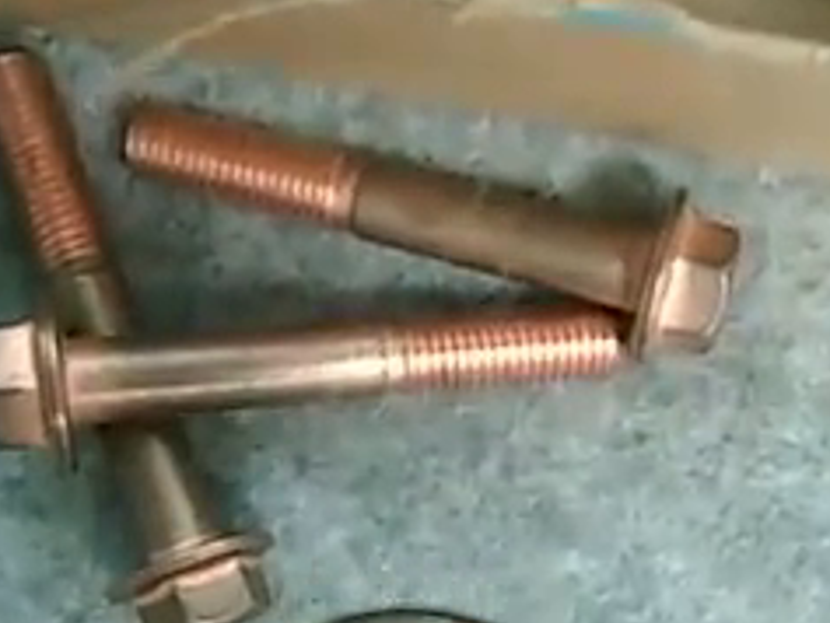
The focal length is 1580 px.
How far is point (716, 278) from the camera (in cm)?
18.4
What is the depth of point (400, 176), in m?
0.191
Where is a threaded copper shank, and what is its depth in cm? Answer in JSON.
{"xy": [267, 169], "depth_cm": 19.1}
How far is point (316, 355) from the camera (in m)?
0.187
